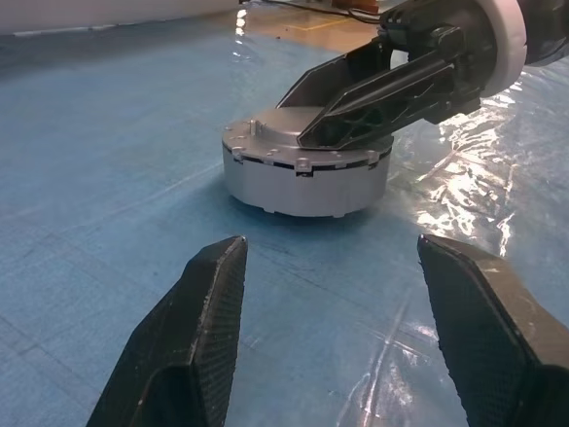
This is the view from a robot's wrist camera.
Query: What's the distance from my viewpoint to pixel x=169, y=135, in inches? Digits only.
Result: 11.3
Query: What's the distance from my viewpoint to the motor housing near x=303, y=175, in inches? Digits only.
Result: 6.8
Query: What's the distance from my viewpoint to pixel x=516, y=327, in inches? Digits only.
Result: 2.5
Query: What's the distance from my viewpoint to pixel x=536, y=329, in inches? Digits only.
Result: 2.5
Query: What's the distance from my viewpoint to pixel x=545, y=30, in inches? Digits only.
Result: 7.1
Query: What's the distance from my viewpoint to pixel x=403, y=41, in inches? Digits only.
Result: 7.6
